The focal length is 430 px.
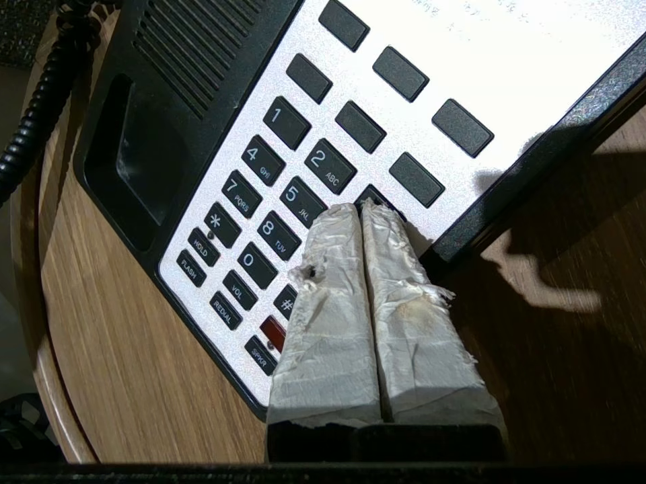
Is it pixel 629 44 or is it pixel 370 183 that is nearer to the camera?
pixel 629 44

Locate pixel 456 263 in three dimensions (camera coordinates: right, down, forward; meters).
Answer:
(0.035, 0.006, 0.115)

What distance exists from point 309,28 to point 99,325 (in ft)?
0.680

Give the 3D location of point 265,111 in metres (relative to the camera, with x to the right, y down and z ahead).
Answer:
(-0.018, -0.040, 0.134)

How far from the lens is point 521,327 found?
14.5 centimetres

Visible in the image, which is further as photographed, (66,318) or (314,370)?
(66,318)

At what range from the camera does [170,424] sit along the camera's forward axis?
229 millimetres

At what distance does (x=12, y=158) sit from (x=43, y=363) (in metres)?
0.131

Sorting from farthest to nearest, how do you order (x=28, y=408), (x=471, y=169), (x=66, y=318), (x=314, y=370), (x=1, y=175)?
(x=28, y=408) > (x=66, y=318) > (x=1, y=175) > (x=471, y=169) > (x=314, y=370)

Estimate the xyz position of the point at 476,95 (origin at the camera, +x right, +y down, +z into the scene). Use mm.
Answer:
(37, -35, 104)

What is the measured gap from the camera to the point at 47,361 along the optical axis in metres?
0.265

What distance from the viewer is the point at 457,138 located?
4.23 inches

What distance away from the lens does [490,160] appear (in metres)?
0.105

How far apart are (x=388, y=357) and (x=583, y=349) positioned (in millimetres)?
91

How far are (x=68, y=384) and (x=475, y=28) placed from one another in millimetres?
294

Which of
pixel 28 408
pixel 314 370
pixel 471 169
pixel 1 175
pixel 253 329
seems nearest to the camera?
pixel 314 370

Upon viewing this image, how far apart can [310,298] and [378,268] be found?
0.018m

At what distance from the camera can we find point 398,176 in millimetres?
117

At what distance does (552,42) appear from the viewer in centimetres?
9.4

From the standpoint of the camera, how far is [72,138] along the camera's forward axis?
0.232 meters

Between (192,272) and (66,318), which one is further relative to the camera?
(66,318)

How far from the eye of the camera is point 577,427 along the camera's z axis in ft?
0.463

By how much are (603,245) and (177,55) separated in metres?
0.149
